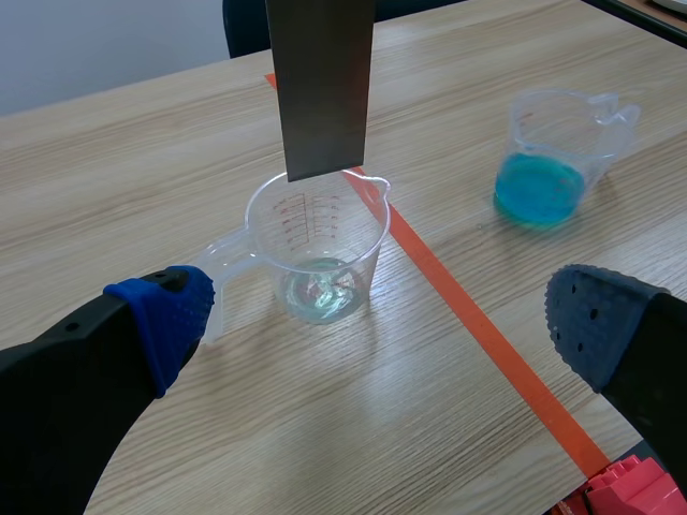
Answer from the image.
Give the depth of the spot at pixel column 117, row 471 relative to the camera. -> Approximately 0.268 m.
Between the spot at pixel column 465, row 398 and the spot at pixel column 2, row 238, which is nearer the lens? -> The spot at pixel column 465, row 398.
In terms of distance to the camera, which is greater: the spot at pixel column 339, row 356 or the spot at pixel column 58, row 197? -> The spot at pixel column 58, row 197.
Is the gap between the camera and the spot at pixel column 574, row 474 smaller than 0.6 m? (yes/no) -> Yes.
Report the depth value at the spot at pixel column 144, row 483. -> Approximately 0.264 m.
